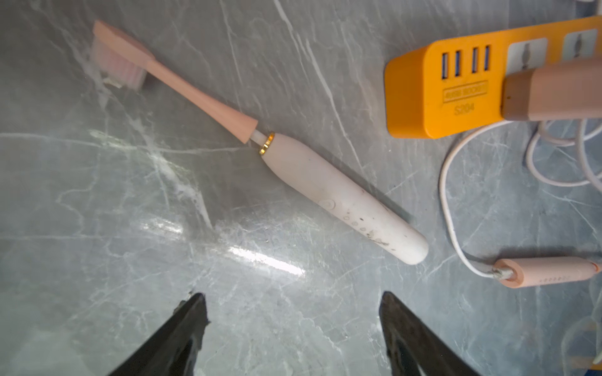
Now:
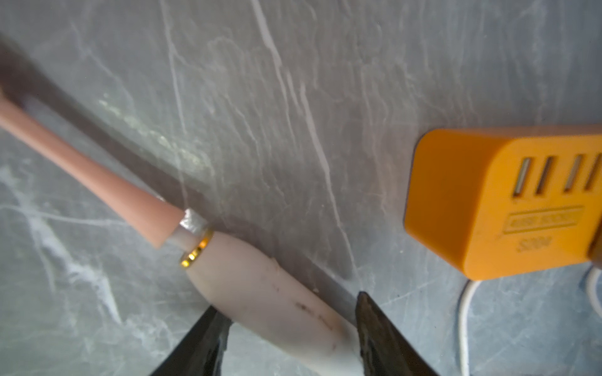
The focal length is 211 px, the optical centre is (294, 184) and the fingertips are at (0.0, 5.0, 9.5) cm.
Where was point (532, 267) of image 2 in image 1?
[468, 125]
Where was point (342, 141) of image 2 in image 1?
[337, 74]
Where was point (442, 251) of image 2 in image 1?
[410, 129]
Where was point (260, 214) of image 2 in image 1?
[293, 132]
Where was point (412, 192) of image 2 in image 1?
[387, 103]
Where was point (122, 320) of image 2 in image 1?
[212, 226]
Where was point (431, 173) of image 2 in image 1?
[396, 83]
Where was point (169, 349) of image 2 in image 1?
[244, 245]
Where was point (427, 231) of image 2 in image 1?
[401, 121]
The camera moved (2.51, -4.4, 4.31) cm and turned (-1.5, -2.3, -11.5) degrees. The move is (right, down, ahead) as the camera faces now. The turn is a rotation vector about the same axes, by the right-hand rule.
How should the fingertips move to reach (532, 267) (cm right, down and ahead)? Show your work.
In image 1: (468, 125)
Lens distortion: small, but non-square pixels can throw off triangulation
Estimated depth ≈ 8.1 cm
Right of the camera ≈ 9.2 cm
Down from the camera ≈ 3.0 cm
From the fingertips = (right, down, depth) − fingertips = (9.2, 3.0, 8.1) − (0.0, 5.0, 9.5) = (9.2, -2.0, -1.4) cm
Would the fingertips close on that exact spot? no
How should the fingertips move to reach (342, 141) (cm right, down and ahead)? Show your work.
In image 1: (337, 74)
Lens distortion: small, but non-square pixels can throw off triangulation
Estimated depth ≈ 8.6 cm
Right of the camera ≈ 2.0 cm
Down from the camera ≈ -1.6 cm
From the fingertips = (right, down, depth) − fingertips = (2.0, -1.6, 8.6) − (0.0, 5.0, 9.5) = (2.0, -6.6, -0.9) cm
Would the fingertips close on that exact spot? no
